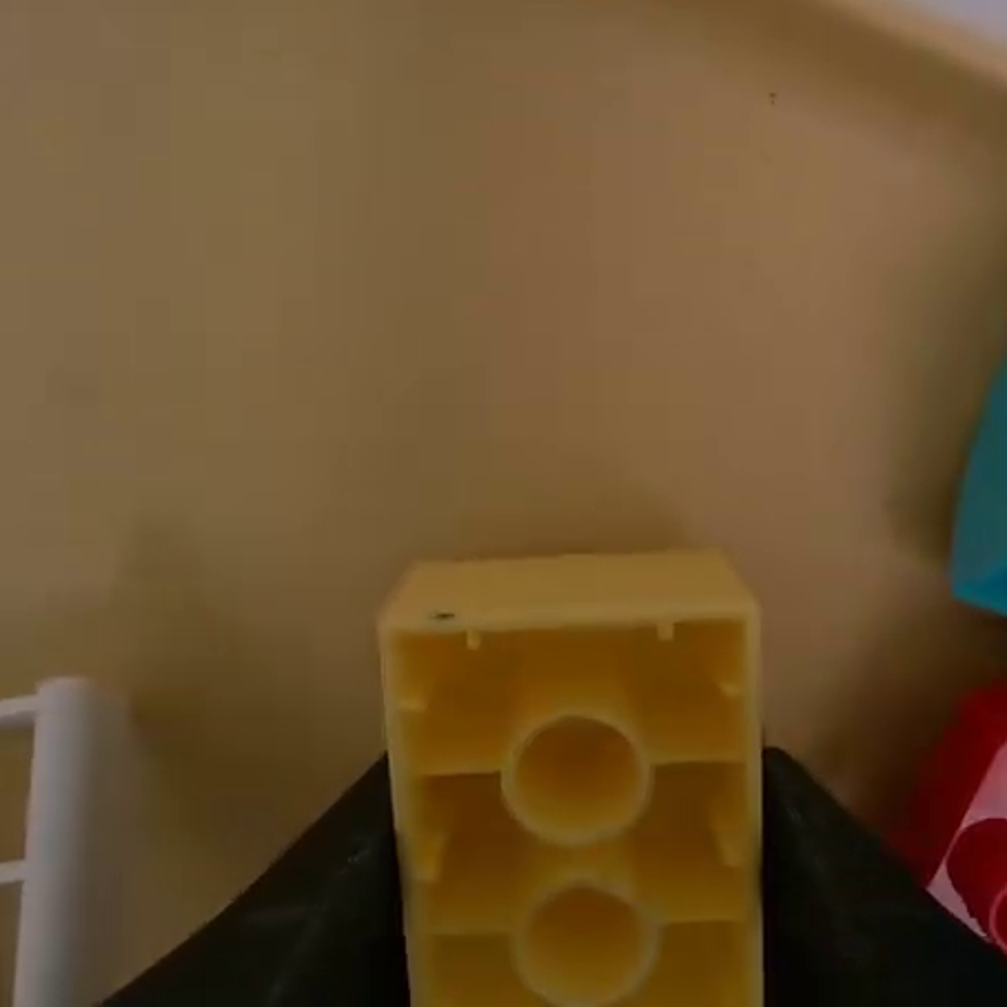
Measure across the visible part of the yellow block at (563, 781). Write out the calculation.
Actual size ~ 3.2 cm
Opposite edges: (392, 785), (760, 778)
Size in pixels = sqrt((760 - 392)**2 + (785 - 778)**2) = 368 px
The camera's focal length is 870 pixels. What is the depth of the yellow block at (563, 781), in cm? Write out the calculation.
Distance = focal length * actual size / size in pixels = 870 * 3.2 / 368 = 7.6 cm
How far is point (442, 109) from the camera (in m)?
0.088
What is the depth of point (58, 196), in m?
0.089
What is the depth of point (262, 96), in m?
0.088
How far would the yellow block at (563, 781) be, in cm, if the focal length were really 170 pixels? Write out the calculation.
Distance = focal length * actual size / size in pixels = 170 * 3.2 / 368 = 1.5 cm
